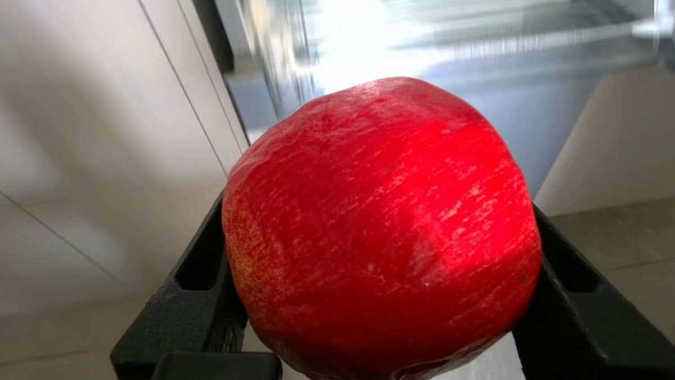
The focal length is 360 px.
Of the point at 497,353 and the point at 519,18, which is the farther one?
the point at 497,353

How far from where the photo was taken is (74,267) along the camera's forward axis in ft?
3.31

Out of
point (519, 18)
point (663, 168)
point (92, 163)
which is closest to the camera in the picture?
point (519, 18)

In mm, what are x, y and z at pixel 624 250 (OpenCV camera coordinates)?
(894, 189, 1121)

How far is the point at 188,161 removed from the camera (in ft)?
2.48

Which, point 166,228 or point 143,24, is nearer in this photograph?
point 143,24

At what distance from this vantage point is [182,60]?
587 mm

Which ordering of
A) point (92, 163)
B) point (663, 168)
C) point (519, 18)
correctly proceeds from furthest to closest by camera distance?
point (663, 168)
point (92, 163)
point (519, 18)

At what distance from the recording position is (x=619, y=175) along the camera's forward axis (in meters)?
1.01

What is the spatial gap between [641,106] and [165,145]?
1.02 m

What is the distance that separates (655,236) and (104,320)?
176.9 cm

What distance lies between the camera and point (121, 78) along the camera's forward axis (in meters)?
0.60

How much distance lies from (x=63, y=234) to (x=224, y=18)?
71.5 cm

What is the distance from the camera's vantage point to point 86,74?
1.917 feet

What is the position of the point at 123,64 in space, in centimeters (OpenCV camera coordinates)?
(-33.8, -19.7, 57.9)

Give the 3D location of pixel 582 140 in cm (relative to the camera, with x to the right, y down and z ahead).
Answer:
(59.0, -11.9, 87.0)

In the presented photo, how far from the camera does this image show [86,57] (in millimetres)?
561

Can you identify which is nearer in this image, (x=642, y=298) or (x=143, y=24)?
(x=143, y=24)

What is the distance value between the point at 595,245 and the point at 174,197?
4.054ft

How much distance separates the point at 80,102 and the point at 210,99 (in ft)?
0.69

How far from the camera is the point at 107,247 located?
0.95 metres

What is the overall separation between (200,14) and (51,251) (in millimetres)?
781

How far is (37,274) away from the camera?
3.297 ft
